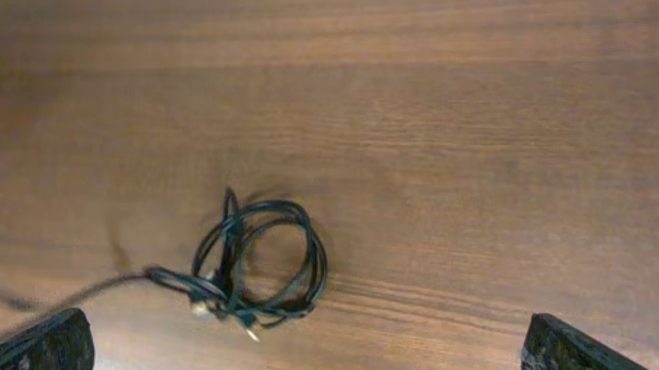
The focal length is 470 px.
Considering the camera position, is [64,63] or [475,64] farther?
[64,63]

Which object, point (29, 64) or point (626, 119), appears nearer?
point (626, 119)

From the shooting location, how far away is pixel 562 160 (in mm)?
470

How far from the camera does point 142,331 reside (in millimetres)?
537

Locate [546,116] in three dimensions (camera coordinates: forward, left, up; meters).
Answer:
(0.480, -0.218, 0.069)

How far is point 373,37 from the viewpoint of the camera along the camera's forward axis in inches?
21.11

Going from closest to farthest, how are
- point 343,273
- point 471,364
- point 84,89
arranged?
1. point 471,364
2. point 343,273
3. point 84,89

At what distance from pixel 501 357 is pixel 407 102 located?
27.1cm

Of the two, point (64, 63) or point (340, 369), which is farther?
point (64, 63)

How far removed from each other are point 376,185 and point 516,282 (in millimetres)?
165

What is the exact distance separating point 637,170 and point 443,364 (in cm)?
26.0

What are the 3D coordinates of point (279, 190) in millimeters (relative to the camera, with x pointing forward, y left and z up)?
(529, 57, -6)

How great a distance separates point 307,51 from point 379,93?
10.4 cm

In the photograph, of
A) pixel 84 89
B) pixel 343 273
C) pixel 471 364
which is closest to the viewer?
pixel 471 364

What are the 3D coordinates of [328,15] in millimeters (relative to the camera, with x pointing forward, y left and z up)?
(554, 1, 202)

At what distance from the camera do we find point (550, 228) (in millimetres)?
461

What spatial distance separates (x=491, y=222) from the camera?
1.555ft

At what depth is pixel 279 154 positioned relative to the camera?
53.7cm

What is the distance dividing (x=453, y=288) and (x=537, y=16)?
29.7cm

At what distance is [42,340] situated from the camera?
0.254 feet

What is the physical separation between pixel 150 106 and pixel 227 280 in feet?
0.805

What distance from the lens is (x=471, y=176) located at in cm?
48.7

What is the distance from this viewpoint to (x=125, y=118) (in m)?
0.594
